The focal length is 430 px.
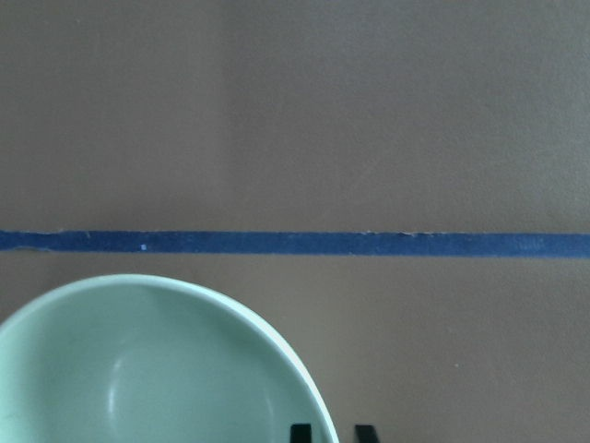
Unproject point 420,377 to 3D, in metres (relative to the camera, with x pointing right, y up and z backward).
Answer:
(0.052, -0.066, -0.179)

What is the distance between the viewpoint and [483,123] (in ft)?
0.578

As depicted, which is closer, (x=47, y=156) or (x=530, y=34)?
(x=530, y=34)

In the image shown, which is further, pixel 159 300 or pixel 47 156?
pixel 47 156

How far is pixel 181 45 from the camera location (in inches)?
7.48

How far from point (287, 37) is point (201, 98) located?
4.6 centimetres

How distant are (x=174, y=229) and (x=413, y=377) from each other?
0.121m

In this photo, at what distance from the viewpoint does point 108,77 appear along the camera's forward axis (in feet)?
0.635

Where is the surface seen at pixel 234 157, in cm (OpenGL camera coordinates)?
(-2.7, 2.8, -18.8)

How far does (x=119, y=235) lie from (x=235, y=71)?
0.296ft

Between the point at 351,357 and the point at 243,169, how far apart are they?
3.69 inches

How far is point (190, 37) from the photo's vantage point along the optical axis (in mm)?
190

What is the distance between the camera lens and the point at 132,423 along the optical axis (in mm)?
187

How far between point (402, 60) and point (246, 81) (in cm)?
6.7

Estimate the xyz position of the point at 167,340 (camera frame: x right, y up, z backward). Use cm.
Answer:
(-5.5, -5.1, -18.3)

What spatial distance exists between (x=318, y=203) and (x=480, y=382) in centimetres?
10.0

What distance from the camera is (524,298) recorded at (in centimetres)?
17.5

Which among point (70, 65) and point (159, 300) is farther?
point (70, 65)

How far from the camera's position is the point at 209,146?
0.619ft

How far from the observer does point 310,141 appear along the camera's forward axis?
18.4 cm

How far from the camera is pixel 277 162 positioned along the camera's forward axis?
186 mm
